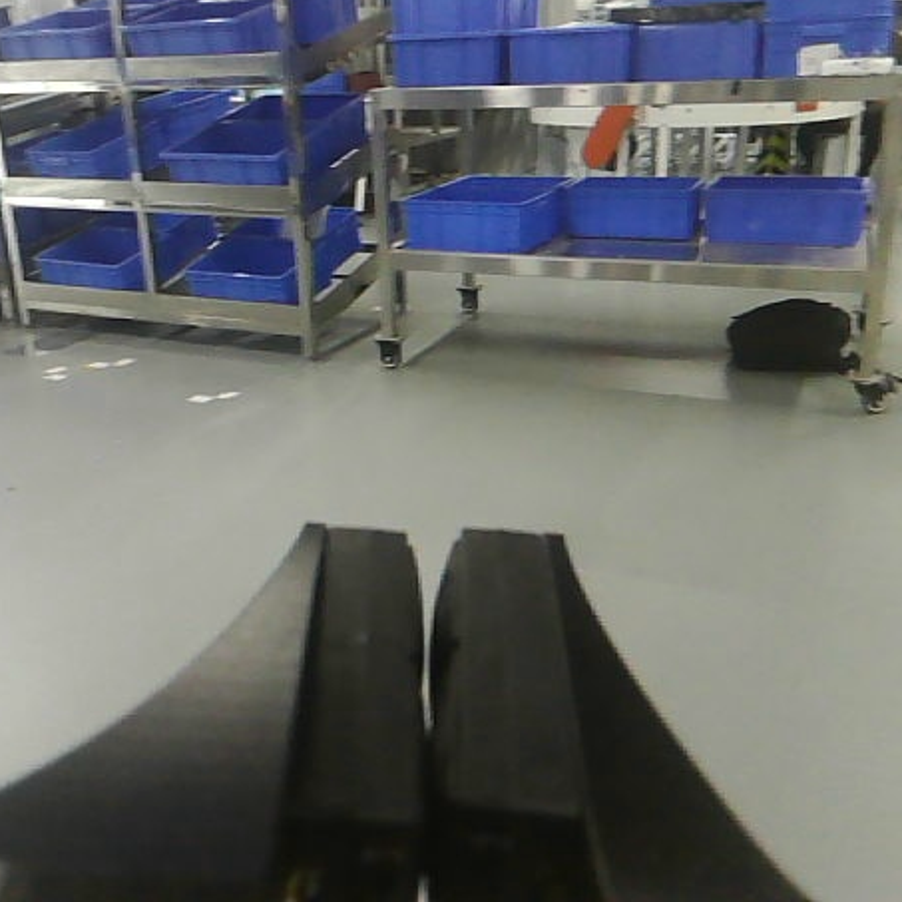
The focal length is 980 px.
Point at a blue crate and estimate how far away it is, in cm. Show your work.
Position in the image: (478, 214)
Edges: (407, 214), (564, 214)
Apparent span = 564 − 407 = 157 px
Actual span ≈ 49.8 cm
Depth = focal length × actual span / apparent span = 980 × 49.8 / 157 = 310.9 cm
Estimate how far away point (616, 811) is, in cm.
7.0
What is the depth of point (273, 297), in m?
3.117
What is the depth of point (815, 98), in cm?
240.3
